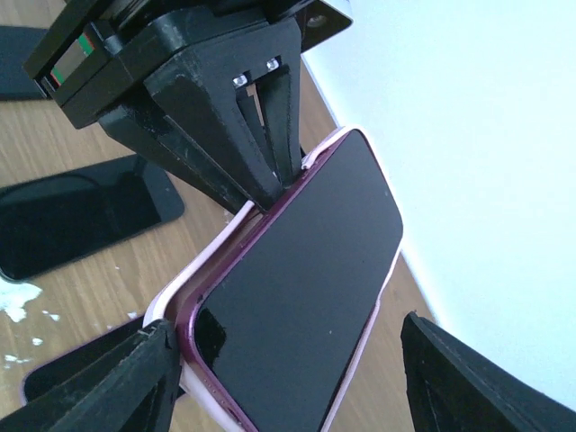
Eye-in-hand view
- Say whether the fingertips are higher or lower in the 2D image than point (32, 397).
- Higher.
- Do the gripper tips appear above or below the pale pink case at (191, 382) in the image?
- Above.
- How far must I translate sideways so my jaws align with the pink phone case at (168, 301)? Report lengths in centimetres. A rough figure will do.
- Left 3 cm.
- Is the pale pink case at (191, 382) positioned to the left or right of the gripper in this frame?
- Left.
